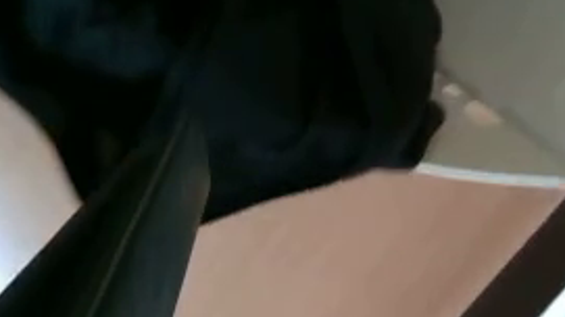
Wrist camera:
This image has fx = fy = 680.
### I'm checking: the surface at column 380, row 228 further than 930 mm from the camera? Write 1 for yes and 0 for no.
0

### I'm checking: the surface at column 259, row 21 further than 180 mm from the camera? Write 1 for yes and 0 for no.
1

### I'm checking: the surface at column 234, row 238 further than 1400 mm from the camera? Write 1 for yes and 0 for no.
0

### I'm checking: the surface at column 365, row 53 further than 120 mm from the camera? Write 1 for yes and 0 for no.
1

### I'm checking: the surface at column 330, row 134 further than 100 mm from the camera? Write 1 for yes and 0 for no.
1

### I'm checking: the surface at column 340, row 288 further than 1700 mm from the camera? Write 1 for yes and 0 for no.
0

